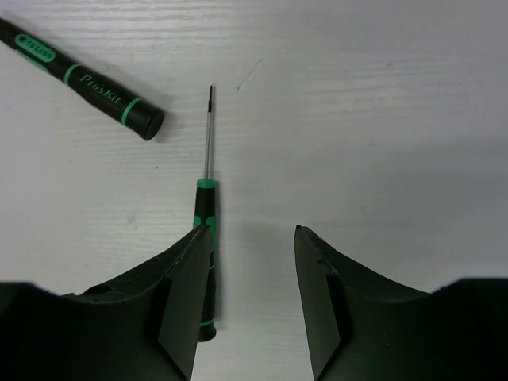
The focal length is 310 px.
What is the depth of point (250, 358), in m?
0.206
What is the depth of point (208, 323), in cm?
18.9
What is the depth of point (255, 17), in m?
0.150
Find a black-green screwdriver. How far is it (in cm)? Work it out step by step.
Position in the image: (205, 194)
Edge pixels: (194, 213), (214, 213)
Span in pixels = 214 − 194 = 20 px
Real span ≈ 1.1 cm
Distance from the camera = focal length × real span ÷ span in pixels = 310 × 1.1 ÷ 20 = 17.1 cm
